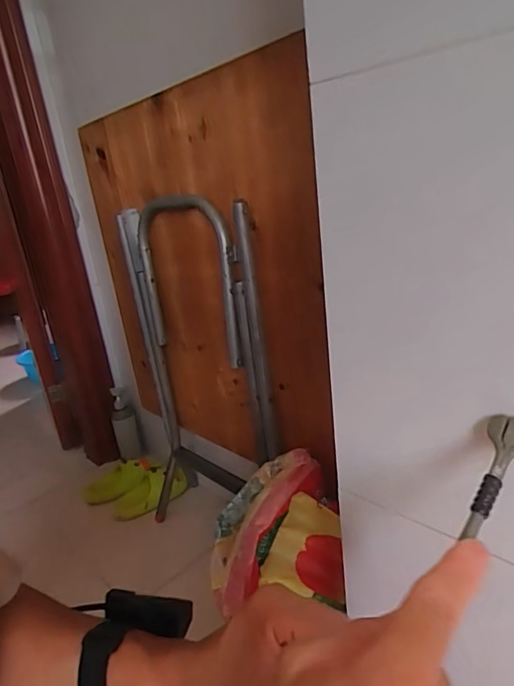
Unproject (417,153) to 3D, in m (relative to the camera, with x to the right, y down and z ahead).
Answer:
(0.110, -0.130, 0.316)

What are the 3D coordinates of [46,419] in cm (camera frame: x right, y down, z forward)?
(-94.9, 34.4, 207.3)

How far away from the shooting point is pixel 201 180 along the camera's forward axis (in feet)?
2.767

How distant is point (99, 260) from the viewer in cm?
129.0

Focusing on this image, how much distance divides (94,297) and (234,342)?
0.687m

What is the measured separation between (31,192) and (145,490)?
3.015 ft

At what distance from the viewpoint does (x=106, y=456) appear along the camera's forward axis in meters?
1.524

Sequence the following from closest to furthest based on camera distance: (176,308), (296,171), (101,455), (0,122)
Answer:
(296,171) < (176,308) < (0,122) < (101,455)

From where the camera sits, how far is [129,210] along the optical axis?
1.019 meters

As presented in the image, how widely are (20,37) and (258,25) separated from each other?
0.919 m

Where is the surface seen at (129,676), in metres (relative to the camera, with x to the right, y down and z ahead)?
(-0.084, 0.219, 0.303)

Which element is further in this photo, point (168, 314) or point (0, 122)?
point (0, 122)

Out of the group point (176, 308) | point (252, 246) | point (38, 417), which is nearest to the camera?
point (252, 246)

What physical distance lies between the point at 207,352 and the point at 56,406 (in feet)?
2.710

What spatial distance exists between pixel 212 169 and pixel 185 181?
10.8 cm

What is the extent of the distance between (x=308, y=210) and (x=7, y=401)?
1982mm

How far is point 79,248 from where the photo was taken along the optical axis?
1.329m

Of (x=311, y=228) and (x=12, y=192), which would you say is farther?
(x=12, y=192)

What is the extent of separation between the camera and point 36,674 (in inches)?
12.57

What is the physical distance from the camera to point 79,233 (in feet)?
4.320

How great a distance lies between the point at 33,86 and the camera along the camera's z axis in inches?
46.94

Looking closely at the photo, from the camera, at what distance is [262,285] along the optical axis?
80.2 centimetres

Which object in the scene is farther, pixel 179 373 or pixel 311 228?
pixel 179 373
